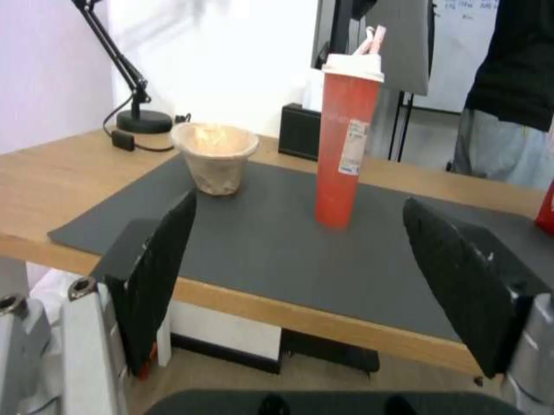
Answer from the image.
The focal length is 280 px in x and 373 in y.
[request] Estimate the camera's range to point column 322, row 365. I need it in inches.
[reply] ~51.8in
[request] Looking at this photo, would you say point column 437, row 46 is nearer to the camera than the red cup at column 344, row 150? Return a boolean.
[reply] false
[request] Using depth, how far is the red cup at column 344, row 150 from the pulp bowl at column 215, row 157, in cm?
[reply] ~18.5cm
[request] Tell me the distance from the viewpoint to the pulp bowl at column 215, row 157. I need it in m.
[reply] ~0.405m
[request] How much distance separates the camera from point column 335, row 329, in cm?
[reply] ~28.7cm
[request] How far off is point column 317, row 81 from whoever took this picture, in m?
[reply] ~0.777m
